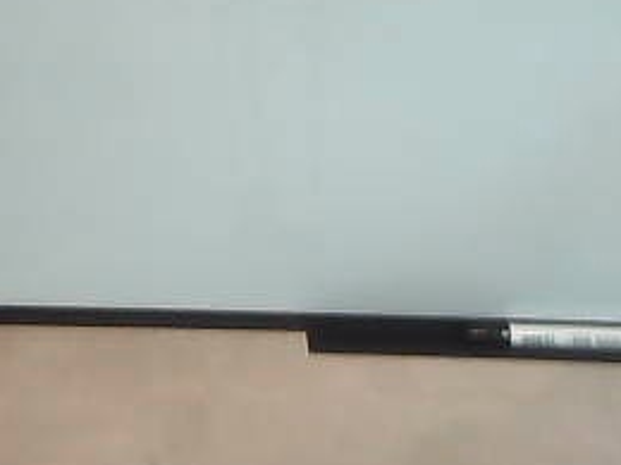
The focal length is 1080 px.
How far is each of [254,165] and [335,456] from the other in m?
0.97

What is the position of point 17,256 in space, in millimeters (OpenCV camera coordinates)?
(-189, 15, 716)

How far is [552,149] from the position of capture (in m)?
0.68

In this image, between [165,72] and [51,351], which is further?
[51,351]

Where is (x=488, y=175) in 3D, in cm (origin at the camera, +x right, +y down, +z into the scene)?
(11.5, -3.7, 69.4)

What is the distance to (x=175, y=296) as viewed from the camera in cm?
74.0

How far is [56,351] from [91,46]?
1.17 meters

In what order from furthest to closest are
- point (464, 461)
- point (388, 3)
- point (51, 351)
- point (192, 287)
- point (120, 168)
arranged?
point (51, 351) > point (464, 461) > point (192, 287) > point (120, 168) > point (388, 3)

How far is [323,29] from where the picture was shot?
24.81 inches

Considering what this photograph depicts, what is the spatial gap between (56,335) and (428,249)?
3.788ft

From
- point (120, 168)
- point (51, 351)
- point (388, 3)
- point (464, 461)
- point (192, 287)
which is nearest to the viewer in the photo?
point (388, 3)

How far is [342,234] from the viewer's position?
0.72 metres

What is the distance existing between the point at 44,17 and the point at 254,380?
114.2 cm

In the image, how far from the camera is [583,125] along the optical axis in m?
0.68

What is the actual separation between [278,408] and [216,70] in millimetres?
1072

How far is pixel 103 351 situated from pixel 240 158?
1119 mm

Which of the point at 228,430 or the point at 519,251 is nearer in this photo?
the point at 519,251

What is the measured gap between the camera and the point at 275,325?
29.75 inches

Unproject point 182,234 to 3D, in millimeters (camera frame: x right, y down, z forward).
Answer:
(-83, 1, 711)

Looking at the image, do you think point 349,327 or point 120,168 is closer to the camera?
point 120,168

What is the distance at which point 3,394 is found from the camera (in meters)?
1.65

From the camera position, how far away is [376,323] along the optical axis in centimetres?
75.5

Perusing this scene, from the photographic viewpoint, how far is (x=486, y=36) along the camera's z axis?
0.64 m
